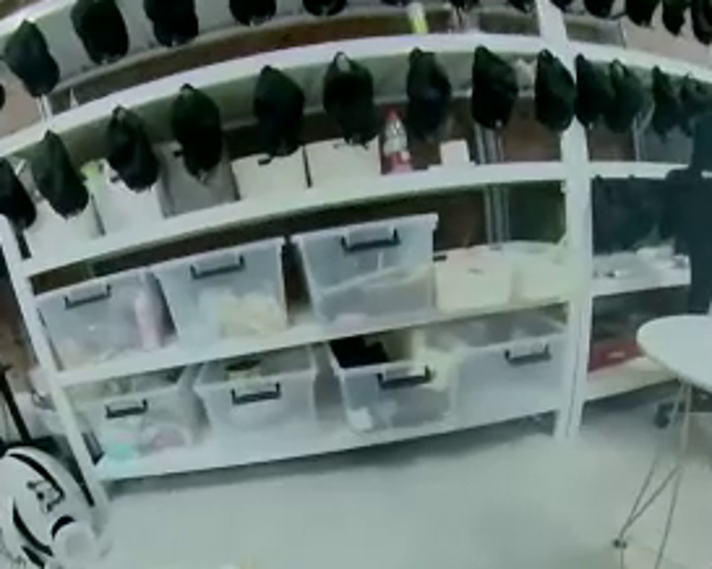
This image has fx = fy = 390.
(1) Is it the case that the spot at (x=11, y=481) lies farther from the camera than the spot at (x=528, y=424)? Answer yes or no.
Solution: No
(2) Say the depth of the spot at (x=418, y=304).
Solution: 1.29m.
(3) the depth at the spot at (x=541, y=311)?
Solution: 1.60m or so.
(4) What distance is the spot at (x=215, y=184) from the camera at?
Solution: The camera is 1.22m from the spot at (x=215, y=184).
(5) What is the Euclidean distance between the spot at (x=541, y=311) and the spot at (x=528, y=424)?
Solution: roughly 0.48m
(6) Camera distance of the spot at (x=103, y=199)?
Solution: Somewhere near 1.18m.
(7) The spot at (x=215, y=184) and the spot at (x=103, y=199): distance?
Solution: It's about 0.40m.
